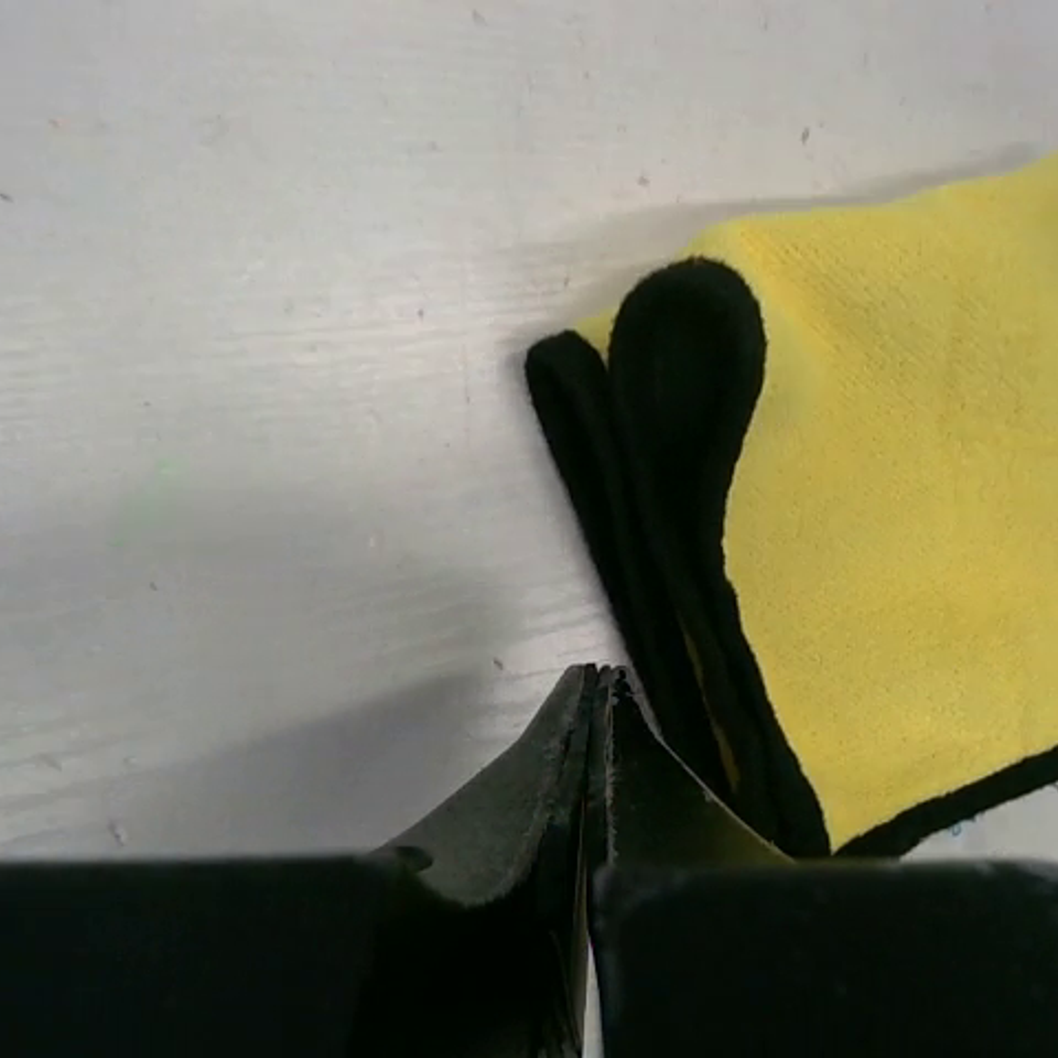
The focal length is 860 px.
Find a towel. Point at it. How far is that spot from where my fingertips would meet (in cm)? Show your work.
Where the fingertips would meet: at (601, 678), depth ~ 14.8 cm
Towel: at (847, 441), depth ~ 19.4 cm
Forward = object depth - fingertip depth = 19.4 - 14.8 = 4.6 cm
Right of the fingertips ~ 5.3 cm
Down from the fingertips ~ -4.6 cm
Distance = sqrt(forward**2 + right**2 + down**2) = sqrt(4.6**2 + 5.3**2 + (-4.6)**2) = 8.4 cm
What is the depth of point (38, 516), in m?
0.142
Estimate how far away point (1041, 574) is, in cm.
22.4
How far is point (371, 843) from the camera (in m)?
0.169
